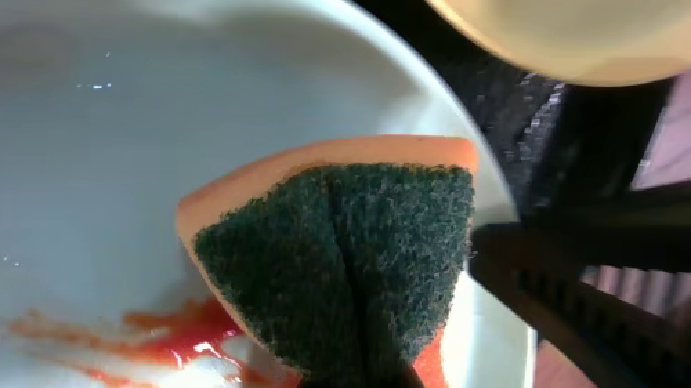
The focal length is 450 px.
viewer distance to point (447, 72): 5.2 in
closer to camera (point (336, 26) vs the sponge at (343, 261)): the sponge at (343, 261)
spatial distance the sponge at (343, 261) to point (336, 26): 2.2 in
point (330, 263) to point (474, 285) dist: 3.0 in
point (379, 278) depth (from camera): 3.1 in
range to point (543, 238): 4.1 in
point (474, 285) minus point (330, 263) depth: 2.4 in
